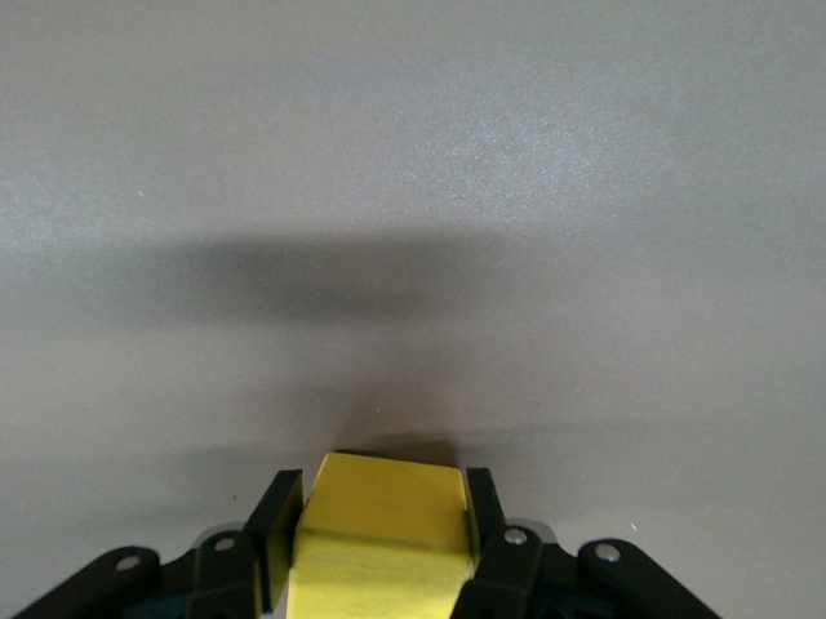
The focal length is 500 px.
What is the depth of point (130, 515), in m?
0.185
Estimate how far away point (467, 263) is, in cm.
16.6
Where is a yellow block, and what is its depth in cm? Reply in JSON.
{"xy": [382, 551], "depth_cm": 13.0}
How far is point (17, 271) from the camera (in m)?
0.169
